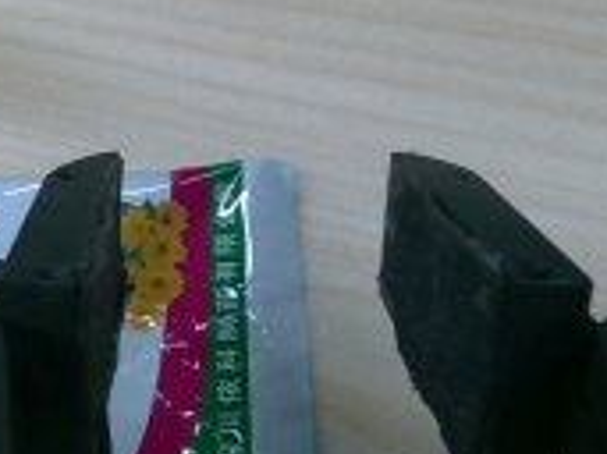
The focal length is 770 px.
Let me know the depth of the point at column 363, row 97. [centimetres] Leave out the unit.
Answer: 15.9
Let me know the depth of the point at column 282, row 345. [centimetres] Leave out the unit.
Answer: 13.2
Let me know the depth of the sachet at column 200, row 377. [centimetres] Leave out the unit.
Answer: 12.7
Let me know the depth of the point at column 303, row 402. [centimetres] Leave out the unit.
Answer: 13.0
Let me know the depth of the point at column 424, row 207. [centimetres] Leave out the unit.
Answer: 9.0
Let me know the depth of the point at column 573, row 377. [centimetres] Leave out the unit.
Answer: 7.8
How far is the sachet at column 200, row 377 from the point at column 363, row 97, in centimetres? Leave out the unit.
Answer: 6.7
Under 20 cm from the camera, the point at column 268, row 214?
Answer: Yes
